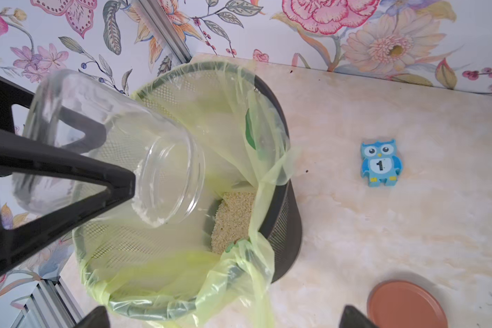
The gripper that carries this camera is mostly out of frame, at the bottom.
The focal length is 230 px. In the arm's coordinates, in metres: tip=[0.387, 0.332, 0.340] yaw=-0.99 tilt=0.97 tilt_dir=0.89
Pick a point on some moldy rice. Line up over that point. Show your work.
Moldy rice: pixel (232, 221)
Where the gripper would land: (307, 313)
Error right in the image ~ -0.109 m
Error up in the image ~ 0.138 m
Image right, in the arm's axes = (cos(yaw), sin(yaw)) = (cos(-0.99), sin(-0.99)) = (0.549, -0.836)
Image up, in the arm's axes = (-sin(yaw), cos(yaw)) = (0.836, 0.549)
Move = error right * image right + error up * image up = -0.109 * (0.549, -0.836) + 0.138 * (0.836, 0.549) = (0.056, 0.167) m
New position = tip + move = (0.387, 0.332) + (0.056, 0.167) = (0.443, 0.499) m
Length of the move = sqrt(0.056**2 + 0.167**2) = 0.176 m
Lined up to begin with (within 0.02 m)? 0.176 >= 0.02, so no
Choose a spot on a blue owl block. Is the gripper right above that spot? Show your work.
Blue owl block: pixel (381, 163)
Where the gripper would land: (307, 313)
Error right in the image ~ 0.141 m
Error up in the image ~ 0.202 m
Image right, in the arm's axes = (cos(yaw), sin(yaw)) = (cos(-0.99), sin(-0.99)) = (0.549, -0.836)
Image up, in the arm's axes = (-sin(yaw), cos(yaw)) = (0.836, 0.549)
Move = error right * image right + error up * image up = 0.141 * (0.549, -0.836) + 0.202 * (0.836, 0.549) = (0.246, -0.007) m
New position = tip + move = (0.387, 0.332) + (0.246, -0.007) = (0.633, 0.325) m
Length of the move = sqrt(0.246**2 + (-0.007)**2) = 0.246 m
Lined up (within 0.02 m)? 0.246 >= 0.02, so no
